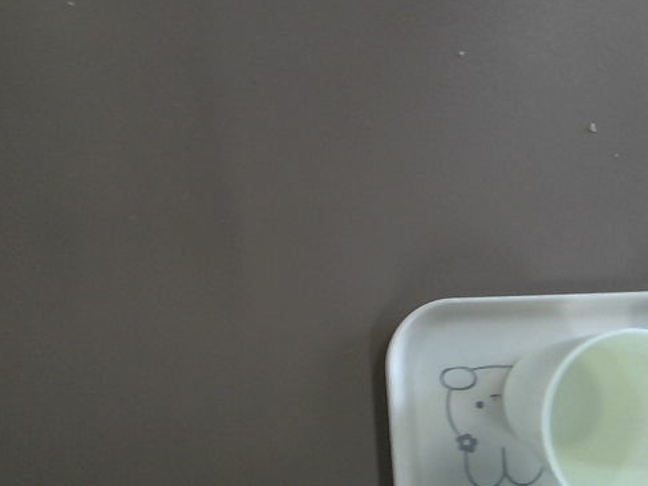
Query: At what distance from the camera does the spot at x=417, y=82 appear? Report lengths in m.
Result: About 0.333 m.
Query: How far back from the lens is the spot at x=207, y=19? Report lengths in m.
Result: About 0.332 m.
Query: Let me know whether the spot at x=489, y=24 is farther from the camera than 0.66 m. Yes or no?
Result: No.
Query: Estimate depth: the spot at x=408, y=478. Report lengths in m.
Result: About 0.309 m.
